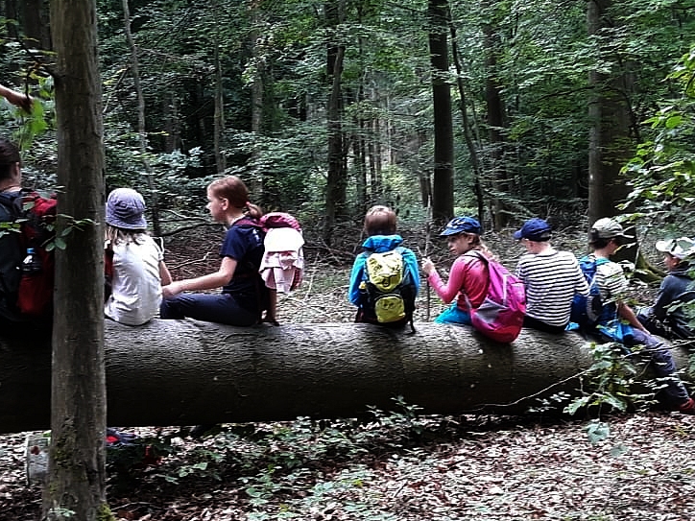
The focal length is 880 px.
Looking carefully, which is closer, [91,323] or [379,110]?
[91,323]

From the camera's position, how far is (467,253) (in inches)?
288

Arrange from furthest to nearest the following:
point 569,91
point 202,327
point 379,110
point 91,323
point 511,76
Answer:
1. point 379,110
2. point 511,76
3. point 569,91
4. point 202,327
5. point 91,323

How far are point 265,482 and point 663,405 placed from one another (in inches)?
141

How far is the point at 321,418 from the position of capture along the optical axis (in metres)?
6.61

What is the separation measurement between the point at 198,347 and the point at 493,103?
622 inches

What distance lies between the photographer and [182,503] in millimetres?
5662

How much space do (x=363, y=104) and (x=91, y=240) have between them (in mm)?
12002

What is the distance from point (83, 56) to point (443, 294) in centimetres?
377

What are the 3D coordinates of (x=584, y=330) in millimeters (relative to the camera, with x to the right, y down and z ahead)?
(2159, 637, 7957)

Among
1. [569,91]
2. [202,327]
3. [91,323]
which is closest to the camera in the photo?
[91,323]

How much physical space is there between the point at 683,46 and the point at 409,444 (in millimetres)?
5540

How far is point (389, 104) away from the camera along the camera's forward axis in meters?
22.9

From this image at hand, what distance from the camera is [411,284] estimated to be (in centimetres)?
695

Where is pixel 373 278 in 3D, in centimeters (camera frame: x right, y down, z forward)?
(21, 14, 683)

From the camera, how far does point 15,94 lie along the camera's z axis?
4584mm

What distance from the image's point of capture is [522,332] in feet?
24.8

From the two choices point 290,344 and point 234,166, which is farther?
point 234,166

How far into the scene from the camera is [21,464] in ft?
21.0

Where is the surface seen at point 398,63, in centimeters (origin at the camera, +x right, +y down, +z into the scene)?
(94, -357, 1593)

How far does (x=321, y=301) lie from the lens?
11850 mm

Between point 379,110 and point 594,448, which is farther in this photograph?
point 379,110

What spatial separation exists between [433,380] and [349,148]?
1207 cm
